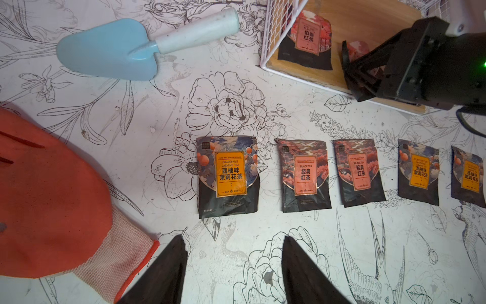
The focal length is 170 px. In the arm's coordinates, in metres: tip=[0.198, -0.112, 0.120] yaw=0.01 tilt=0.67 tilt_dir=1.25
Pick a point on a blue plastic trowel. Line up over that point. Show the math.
Blue plastic trowel: at (112, 51)
Spot straight below the gripper: (212, 211)
Gap right in the picture ≈ -0.116 m
Gap up in the picture ≈ 0.169 m
Picture right, in the arm's axes = (cos(yaw), sin(yaw)) = (cos(0.01), sin(0.01)) = (1.000, 0.010)
Picture up, in the arm's axes = (-sin(yaw), cos(yaw)) = (-0.010, 1.000)
Move = gap right · picture right + gap up · picture up = -0.116 · (1.000, 0.010) + 0.169 · (-0.010, 1.000) = (-0.118, 0.168) m
Goal = tip + move = (0.198, -0.112) + (-0.118, 0.168) = (0.080, 0.056) m
Distance to move = √((-0.118)² + 0.168²) = 0.205 m
Lined up before moving (within 0.02 m)? 0.205 ≥ 0.02, so no
